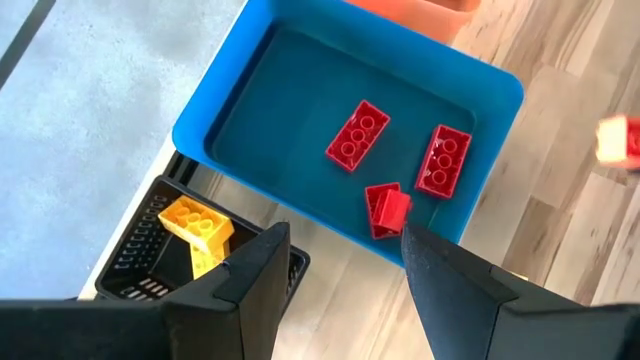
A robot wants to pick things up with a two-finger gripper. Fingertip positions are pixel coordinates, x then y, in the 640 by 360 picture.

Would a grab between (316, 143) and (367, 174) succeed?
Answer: Yes

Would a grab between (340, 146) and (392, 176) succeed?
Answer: No

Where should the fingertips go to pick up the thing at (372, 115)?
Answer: [[334, 124], [378, 155]]

